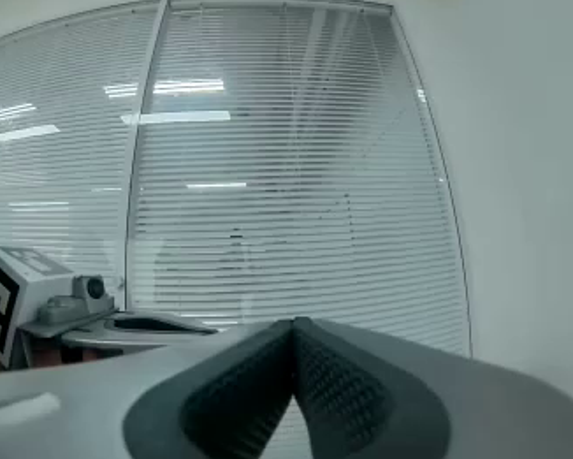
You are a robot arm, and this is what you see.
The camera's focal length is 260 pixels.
- From the viewpoint of this shot, is point (528,303) under 200 cm away?
- yes
- If you measured straight from point (433,155) to point (269,261) with a ruler, what would you get? (in centimeters) No need to be exact.
- 71 cm
- Give the depth of point (268,129) relative to the camera. (in centimeters) No need to be exact.
- 85 cm
- Find the distance between point (146,238) and the camera. (in centimeters) No need to be exact.
- 77 cm
- If you measured straight from point (146,238) to point (505,285) with a ruler, what would you get? (in centimeters) No need to be exact.
- 119 cm
- What's the distance to point (519,152) from the camera position? (in centimeters) No need to be exact.
- 74 cm
- What's the distance to point (433,155) from the camera position? (in centimeters) No need to be exact.
- 89 cm
